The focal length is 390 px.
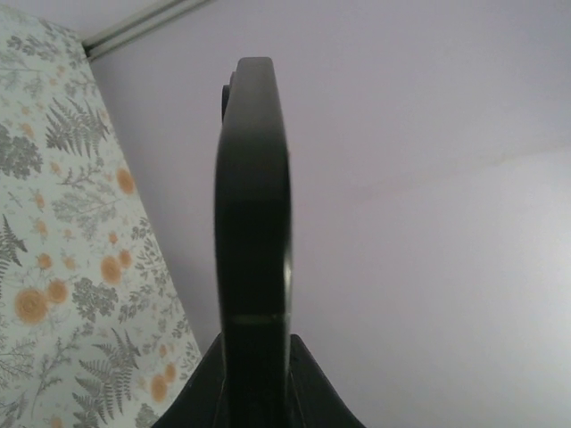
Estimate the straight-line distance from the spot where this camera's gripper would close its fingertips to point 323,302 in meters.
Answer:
0.66

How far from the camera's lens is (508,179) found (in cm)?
64.5

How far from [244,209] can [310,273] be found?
685 mm

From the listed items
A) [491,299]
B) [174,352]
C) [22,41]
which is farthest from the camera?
[491,299]

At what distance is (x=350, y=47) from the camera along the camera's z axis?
63.9 centimetres

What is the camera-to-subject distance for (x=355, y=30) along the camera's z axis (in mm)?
633

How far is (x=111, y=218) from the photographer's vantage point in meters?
0.59

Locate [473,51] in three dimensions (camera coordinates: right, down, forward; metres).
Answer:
(0.287, -0.250, 0.615)

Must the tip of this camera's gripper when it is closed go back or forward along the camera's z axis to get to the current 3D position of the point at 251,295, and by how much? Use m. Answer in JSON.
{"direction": "back", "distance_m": 0.039}

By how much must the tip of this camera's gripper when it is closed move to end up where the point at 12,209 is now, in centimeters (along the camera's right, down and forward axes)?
(-30.7, -3.9, 32.0)

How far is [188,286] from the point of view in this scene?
0.75 metres

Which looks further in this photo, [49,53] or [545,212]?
[545,212]

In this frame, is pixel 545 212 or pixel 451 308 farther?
pixel 451 308

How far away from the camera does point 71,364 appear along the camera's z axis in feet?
1.43

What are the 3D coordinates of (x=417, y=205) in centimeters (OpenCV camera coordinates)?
(22.1, -1.4, 67.5)

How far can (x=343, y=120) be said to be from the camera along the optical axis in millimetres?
664

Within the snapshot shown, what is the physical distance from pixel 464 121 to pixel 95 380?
0.66 m

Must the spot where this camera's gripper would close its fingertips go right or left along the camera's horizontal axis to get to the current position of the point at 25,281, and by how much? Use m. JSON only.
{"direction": "left", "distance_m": 0.284}

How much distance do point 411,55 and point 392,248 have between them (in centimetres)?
31.9

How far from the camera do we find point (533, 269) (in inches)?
26.22

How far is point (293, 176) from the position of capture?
69.3cm

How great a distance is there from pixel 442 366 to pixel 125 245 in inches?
23.58

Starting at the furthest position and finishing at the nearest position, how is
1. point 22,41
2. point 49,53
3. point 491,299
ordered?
point 491,299 → point 49,53 → point 22,41

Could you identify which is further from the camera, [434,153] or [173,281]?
[173,281]

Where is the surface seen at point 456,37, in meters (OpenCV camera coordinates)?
(0.262, -0.273, 0.615)

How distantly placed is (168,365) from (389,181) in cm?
47.9

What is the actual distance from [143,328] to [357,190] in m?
0.42
